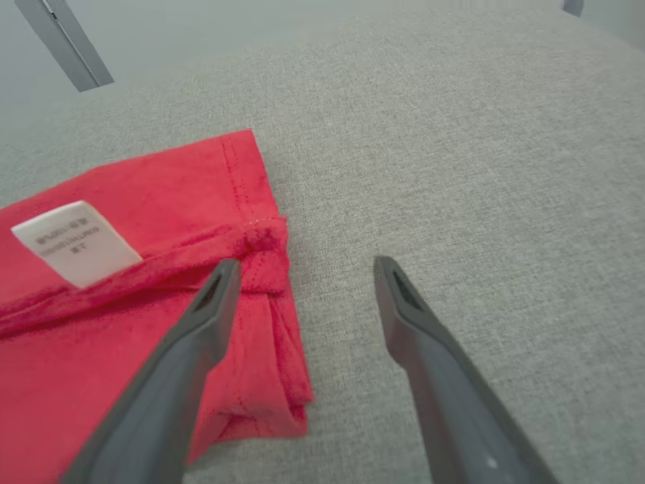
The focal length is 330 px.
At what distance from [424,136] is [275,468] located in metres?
0.171

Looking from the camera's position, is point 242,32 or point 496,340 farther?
point 242,32

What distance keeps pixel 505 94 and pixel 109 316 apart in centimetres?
24.5

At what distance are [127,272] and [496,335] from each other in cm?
14.2

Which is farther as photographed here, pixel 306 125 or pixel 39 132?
pixel 39 132

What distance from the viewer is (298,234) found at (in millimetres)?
156

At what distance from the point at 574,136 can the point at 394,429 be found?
0.553 feet

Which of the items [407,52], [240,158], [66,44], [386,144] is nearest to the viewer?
[240,158]

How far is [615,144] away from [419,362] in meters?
0.173

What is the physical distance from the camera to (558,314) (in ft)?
0.406

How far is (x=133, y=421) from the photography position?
5.5 cm

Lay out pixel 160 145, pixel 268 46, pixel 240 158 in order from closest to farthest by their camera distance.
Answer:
pixel 240 158 → pixel 160 145 → pixel 268 46

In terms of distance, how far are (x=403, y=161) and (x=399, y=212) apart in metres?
0.036

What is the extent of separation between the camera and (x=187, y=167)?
161 millimetres

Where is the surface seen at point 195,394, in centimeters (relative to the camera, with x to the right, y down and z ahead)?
(-2.8, 3.3, 7.0)

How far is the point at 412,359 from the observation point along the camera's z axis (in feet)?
0.255

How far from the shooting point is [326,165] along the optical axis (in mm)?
182

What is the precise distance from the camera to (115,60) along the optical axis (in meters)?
0.575

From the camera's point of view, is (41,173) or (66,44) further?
(66,44)

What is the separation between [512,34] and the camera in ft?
0.829

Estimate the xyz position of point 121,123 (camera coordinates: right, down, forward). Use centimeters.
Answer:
(-15.7, -9.3, 24.5)

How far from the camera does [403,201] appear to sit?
0.161 metres

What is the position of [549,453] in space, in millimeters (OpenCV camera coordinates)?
(68, 63, 102)
